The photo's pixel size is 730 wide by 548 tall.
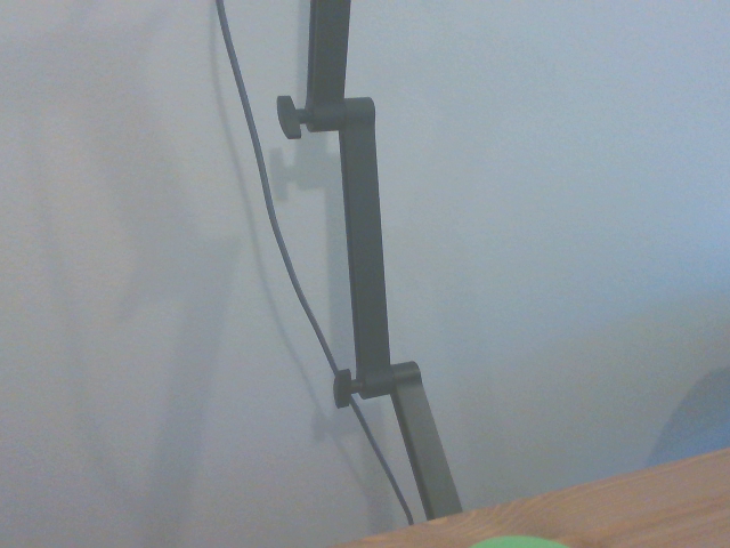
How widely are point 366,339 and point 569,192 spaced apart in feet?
1.174

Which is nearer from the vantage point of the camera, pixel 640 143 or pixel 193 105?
pixel 193 105

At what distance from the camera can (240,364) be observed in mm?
753

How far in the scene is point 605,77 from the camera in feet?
2.549

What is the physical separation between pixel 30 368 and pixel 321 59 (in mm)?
412

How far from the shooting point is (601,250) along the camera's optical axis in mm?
864

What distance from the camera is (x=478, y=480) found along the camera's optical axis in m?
0.928

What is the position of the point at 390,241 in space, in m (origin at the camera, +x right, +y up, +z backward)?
(0.032, 0.045, -0.759)

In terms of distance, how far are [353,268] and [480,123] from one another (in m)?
0.260

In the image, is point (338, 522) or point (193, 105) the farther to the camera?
point (338, 522)

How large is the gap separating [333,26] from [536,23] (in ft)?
0.973

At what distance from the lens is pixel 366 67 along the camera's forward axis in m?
0.681

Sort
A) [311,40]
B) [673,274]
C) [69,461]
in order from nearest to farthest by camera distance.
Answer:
[311,40] < [69,461] < [673,274]

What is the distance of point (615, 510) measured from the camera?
49.1 centimetres

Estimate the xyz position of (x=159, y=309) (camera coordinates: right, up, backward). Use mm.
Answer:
(-205, -28, -701)

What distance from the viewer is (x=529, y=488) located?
3.171 ft

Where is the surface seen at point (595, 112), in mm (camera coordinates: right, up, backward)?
(266, 193, -790)

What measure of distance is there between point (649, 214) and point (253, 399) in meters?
0.535

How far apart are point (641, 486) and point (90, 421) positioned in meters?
0.526

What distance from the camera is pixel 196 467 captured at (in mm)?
777

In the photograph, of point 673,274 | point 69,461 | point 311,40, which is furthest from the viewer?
point 673,274

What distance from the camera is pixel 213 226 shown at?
0.691 metres

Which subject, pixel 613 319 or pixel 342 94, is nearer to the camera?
pixel 342 94
